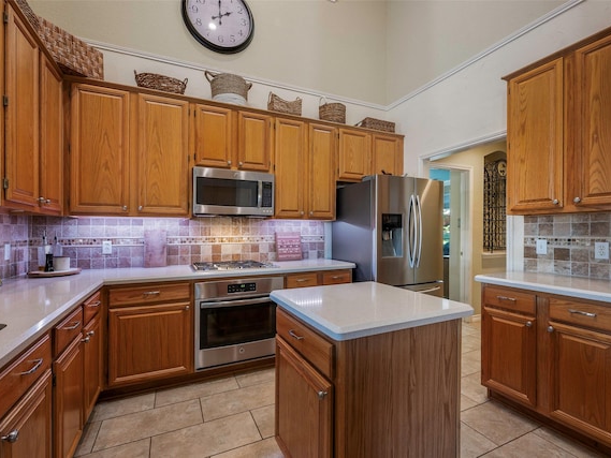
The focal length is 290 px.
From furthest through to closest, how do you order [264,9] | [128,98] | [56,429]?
[264,9]
[128,98]
[56,429]

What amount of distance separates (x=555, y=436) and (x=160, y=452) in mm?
2378

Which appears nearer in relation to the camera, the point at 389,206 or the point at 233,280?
the point at 233,280

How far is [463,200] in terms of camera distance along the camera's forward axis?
399 cm

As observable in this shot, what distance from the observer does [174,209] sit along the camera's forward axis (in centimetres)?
253

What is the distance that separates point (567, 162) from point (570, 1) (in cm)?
130

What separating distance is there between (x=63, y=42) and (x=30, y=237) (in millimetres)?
1498

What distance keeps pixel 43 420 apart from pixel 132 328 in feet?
3.34

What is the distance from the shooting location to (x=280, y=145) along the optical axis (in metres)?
2.97

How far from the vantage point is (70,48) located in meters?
2.08

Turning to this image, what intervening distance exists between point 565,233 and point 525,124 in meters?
0.86

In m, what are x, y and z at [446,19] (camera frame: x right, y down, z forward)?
(1.51, -2.25, 3.22)

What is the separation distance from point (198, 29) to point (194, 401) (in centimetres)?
344

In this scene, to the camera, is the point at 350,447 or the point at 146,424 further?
the point at 146,424

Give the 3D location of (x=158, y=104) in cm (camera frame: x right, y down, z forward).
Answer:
(-126, -106, 247)

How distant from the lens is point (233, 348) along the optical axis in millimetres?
2467

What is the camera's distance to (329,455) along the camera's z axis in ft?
3.57

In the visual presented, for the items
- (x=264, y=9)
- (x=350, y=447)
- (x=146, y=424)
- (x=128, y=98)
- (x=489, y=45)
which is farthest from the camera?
(x=264, y=9)

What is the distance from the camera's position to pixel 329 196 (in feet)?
10.6

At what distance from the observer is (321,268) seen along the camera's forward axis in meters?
2.82

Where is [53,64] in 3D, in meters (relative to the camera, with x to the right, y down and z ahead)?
(-1.73, -1.12, 1.96)

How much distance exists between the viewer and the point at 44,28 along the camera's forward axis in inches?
75.3
